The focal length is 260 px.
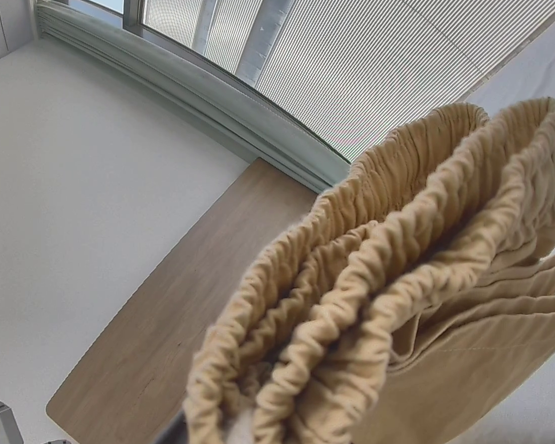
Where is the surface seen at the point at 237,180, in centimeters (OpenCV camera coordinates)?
(-19.6, -21.1, 129.2)

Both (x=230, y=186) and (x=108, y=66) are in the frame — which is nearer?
(x=230, y=186)

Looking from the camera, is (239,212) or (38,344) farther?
(239,212)

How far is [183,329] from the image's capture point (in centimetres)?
87.3

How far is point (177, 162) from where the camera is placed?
50.03 inches

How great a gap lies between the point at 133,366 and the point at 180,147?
3.530 feet

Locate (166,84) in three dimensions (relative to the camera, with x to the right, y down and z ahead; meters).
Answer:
(-0.577, -0.754, 1.254)

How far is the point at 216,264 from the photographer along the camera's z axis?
1.042 m

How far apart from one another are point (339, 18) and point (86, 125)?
1326mm

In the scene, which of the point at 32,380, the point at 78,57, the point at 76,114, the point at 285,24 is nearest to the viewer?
the point at 32,380

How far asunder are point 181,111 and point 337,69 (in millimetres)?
872

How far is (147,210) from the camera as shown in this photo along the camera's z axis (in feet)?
3.567

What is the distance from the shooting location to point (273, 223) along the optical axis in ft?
4.028

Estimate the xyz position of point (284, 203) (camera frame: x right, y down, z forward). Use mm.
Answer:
(35, -92, 1310)

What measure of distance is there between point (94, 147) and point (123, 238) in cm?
55.1

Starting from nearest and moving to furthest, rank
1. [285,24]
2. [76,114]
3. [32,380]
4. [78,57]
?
[32,380], [285,24], [76,114], [78,57]

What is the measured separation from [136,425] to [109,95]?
5.587 feet

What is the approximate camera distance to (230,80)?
127.2cm

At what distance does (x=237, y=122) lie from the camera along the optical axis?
1263 mm

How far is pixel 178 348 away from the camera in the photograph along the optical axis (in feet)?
2.727

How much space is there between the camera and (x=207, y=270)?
101.8cm

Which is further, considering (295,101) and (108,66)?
(108,66)

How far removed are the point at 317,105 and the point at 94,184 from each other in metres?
1.106
